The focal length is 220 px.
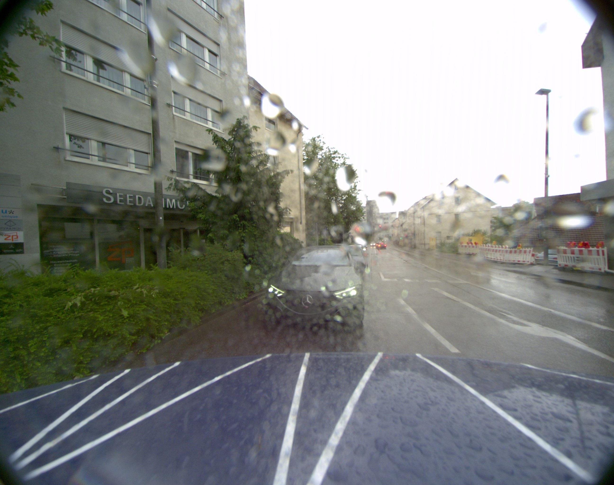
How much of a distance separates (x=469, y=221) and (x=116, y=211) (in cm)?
4340

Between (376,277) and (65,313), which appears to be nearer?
(65,313)

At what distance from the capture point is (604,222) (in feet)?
30.0

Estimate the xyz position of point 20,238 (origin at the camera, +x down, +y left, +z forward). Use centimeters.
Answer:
(-18, 781, 584)

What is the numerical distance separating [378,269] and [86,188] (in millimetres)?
13797

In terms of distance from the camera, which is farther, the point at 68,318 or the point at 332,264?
the point at 332,264

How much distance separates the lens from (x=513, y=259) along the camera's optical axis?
14703 mm

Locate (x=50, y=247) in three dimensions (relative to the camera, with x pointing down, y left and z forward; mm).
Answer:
(112, 9574, 8011)

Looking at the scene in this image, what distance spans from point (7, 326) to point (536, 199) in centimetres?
5710

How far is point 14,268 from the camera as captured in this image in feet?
18.9

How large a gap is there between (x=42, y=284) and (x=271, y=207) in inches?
211

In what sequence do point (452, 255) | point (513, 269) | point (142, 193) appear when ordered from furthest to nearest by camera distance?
1. point (452, 255)
2. point (513, 269)
3. point (142, 193)

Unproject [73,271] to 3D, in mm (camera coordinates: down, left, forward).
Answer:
(1040, 9207, 8449)

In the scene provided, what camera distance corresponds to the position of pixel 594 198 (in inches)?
355

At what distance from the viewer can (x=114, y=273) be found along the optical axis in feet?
30.7

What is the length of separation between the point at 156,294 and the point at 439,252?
3152 cm

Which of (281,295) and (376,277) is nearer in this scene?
(281,295)

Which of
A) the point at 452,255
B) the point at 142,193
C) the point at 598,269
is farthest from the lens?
the point at 452,255

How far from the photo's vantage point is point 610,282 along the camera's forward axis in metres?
7.87

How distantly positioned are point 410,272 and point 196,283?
11.0 m

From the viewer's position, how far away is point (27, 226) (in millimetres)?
5961

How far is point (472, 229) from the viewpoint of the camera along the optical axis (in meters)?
35.3

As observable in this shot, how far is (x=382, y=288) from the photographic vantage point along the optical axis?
7966 millimetres
